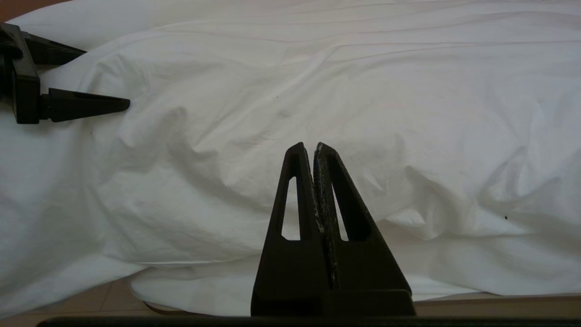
Along the camera's viewing axis, pixel (507, 106) is 29.3 cm out.
From the viewpoint of this photo, pixel (250, 55) is 34.1 cm away.
In this photo, of pixel (267, 138) and pixel (510, 289), the more distant one is pixel (510, 289).
The range from the camera to pixel (194, 109) is 31.4 cm.
From pixel (115, 150) to pixel (507, 106) it is 41.5 cm.
